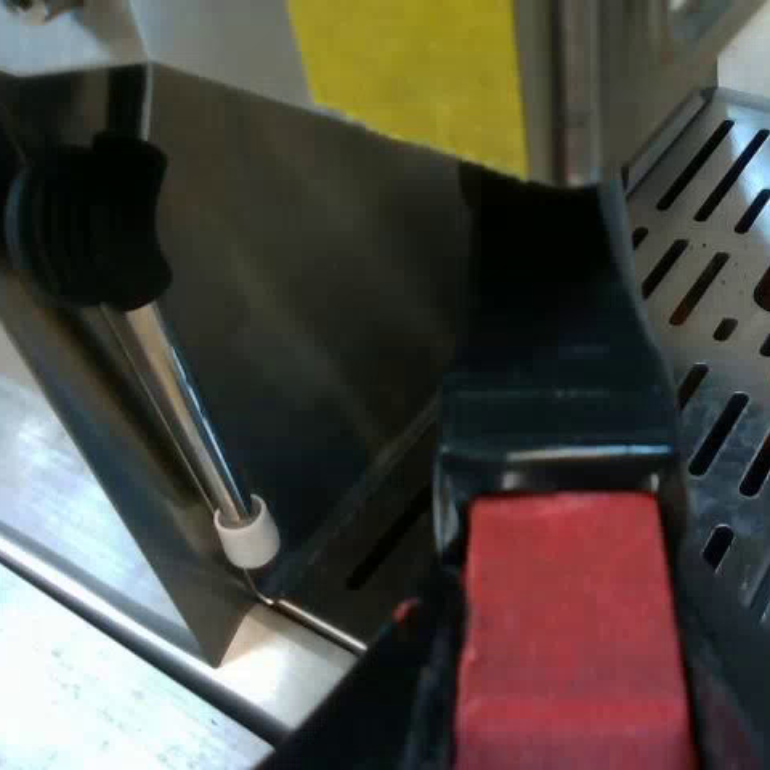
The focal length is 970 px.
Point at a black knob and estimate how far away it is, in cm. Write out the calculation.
Location: (82, 217)
Opposite edges: (83, 147), (90, 306)
Size in the image = sqrt((90 - 83)**2 + (306 - 147)**2) = 159 px
Physical size ~ 2.6 cm
Depth = focal length * physical size / size in the image = 970 * 2.6 / 159 = 15.9 cm
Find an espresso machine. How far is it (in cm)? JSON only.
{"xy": [315, 305], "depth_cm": 23.5}
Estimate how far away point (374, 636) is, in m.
0.094
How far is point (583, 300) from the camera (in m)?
0.114
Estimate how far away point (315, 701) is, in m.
0.083
